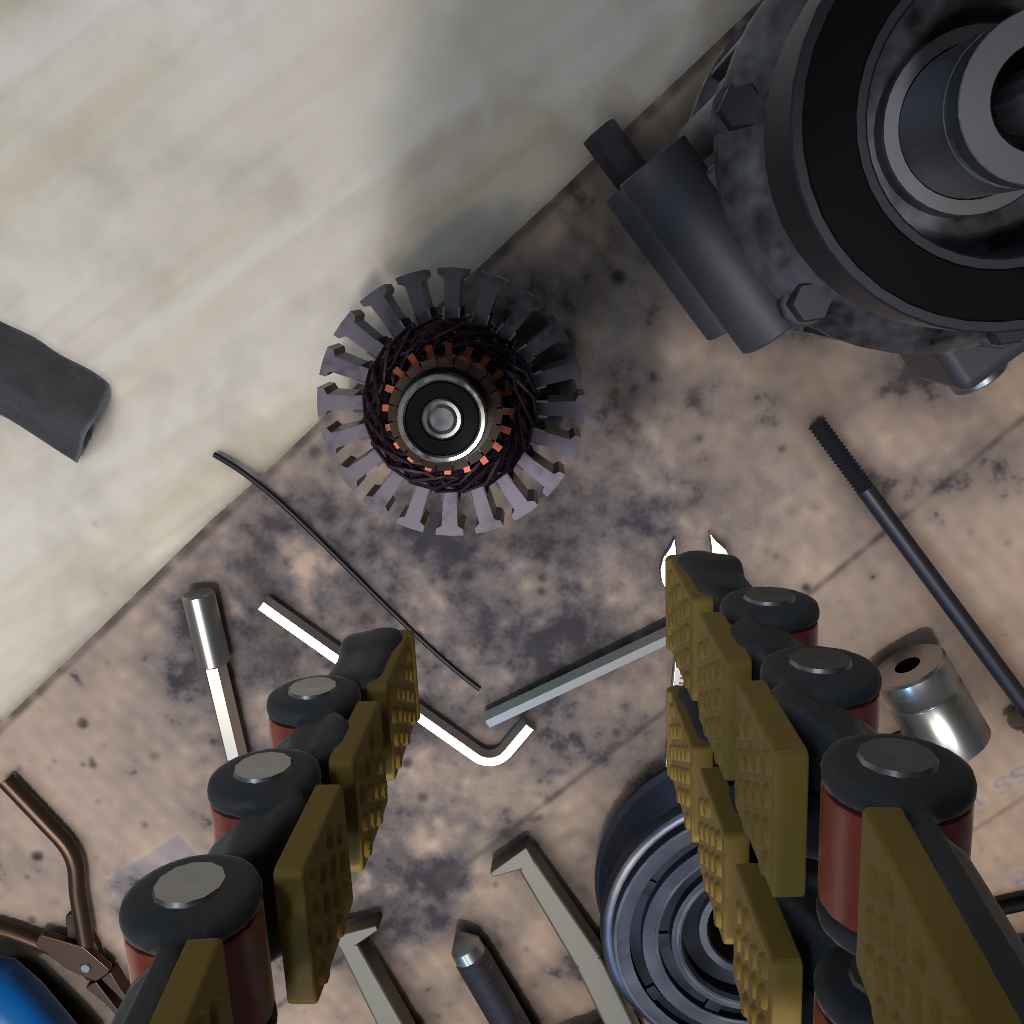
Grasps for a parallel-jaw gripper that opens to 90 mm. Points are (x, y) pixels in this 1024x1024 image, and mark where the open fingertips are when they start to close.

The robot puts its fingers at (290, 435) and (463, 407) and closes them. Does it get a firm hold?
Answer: No

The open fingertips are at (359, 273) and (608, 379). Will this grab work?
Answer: Yes

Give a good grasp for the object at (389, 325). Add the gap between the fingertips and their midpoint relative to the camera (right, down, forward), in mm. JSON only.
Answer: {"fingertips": [[371, 268], [406, 530]], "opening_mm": 90, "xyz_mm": [-42, -37, 330]}

